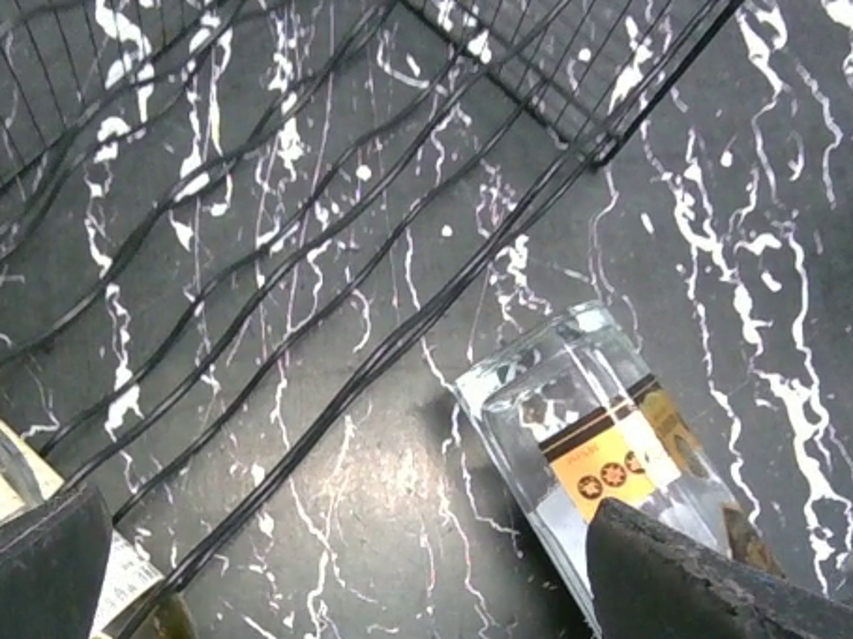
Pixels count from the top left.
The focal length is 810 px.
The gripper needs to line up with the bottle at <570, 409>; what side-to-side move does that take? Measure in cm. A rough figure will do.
right 8
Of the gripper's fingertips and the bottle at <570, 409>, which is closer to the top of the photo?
the bottle at <570, 409>
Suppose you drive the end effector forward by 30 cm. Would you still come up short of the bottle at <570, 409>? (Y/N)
N
